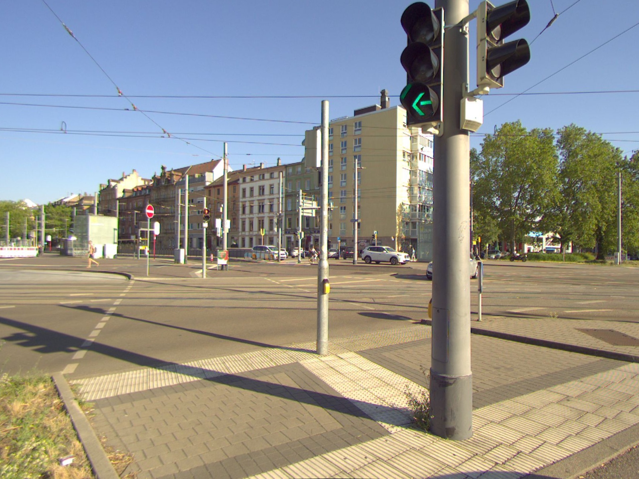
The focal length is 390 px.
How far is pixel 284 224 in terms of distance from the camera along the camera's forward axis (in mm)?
76539

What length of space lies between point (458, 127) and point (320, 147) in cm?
290

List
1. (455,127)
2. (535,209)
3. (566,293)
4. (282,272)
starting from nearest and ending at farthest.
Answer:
(455,127)
(566,293)
(282,272)
(535,209)

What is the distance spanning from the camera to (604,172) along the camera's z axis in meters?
53.9

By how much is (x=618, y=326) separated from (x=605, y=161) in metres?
63.6

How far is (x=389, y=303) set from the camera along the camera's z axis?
9.99 metres

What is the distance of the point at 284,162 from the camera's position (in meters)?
76.1

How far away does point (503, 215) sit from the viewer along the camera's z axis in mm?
56823

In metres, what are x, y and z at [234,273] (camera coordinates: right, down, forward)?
(-4.46, 1.70, 20.87)

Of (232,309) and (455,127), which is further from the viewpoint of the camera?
(232,309)

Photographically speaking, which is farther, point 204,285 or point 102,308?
point 204,285

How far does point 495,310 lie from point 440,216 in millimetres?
7273

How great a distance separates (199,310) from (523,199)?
199ft

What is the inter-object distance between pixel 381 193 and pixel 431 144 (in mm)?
59984

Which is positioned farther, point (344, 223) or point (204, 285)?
point (344, 223)

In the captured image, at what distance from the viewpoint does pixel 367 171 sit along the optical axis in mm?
63851

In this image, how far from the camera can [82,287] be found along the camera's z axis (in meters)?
13.4

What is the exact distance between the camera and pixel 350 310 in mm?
9174

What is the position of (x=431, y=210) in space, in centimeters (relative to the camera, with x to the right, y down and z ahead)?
(89, -22, 306)

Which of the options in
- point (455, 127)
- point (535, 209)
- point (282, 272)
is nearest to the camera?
point (455, 127)

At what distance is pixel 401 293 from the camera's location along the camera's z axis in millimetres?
12158

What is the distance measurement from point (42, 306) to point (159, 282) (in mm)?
5961

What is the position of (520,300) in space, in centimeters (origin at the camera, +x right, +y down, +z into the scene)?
(559, 164, 1067)
